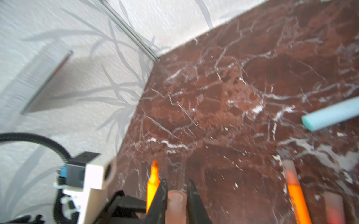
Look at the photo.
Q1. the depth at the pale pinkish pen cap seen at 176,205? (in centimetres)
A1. 8.3

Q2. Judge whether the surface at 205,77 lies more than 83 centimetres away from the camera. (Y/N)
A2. N

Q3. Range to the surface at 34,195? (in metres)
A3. 0.443

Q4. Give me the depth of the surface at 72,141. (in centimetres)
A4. 52.3

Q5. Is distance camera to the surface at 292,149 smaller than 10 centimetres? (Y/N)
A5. N

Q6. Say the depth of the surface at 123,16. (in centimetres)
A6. 64.1

